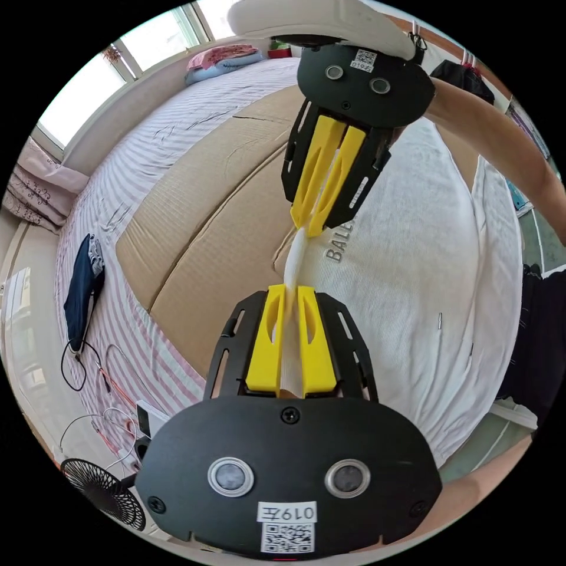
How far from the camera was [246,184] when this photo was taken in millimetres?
301

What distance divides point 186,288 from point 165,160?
22.39 inches

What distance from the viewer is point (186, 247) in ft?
0.972

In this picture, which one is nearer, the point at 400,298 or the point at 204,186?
the point at 400,298

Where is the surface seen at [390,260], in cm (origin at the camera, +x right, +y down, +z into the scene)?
(17.0, -4.1, 23.5)

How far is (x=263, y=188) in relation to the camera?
294 millimetres

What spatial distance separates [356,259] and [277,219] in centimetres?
15.0

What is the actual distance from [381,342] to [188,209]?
451 mm

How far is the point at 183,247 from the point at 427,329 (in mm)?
472

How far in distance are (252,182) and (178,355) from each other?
37.8 centimetres

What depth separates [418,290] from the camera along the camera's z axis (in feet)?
0.723

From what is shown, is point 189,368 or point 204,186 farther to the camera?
point 204,186

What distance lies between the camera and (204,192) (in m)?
0.315

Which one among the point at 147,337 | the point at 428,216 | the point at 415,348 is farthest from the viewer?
the point at 147,337

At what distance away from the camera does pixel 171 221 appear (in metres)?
0.315

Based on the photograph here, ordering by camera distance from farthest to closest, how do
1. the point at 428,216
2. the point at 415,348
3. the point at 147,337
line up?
the point at 147,337 > the point at 428,216 > the point at 415,348

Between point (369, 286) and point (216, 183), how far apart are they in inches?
14.83

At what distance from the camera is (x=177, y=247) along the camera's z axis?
30.0cm

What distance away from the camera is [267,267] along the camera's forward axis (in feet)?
0.876

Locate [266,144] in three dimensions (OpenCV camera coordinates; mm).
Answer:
(-46, -347, 319)

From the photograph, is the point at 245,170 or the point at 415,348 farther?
the point at 245,170

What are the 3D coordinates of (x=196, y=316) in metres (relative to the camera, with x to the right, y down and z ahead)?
(-0.159, 0.053, 0.271)

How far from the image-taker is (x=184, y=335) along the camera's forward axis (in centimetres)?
26.9
